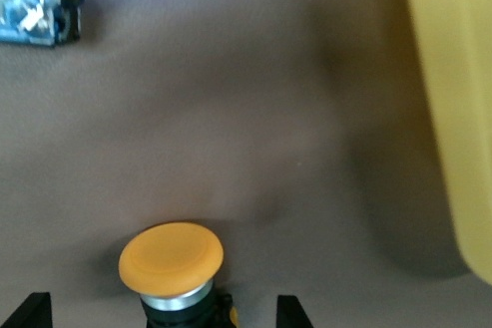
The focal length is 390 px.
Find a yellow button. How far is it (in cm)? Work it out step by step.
Pixel: (173, 257)
Endpoints: (121, 276), (219, 243)
Apparent size = √((219 − 121)² + (276 − 243)²) = 103 px
Real size ≈ 3.7 cm
Depth = focal length × real size / apparent size = 390 × 3.7 / 103 = 14.0 cm
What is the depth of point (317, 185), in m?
0.154
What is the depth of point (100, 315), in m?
0.176
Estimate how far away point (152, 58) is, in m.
0.139
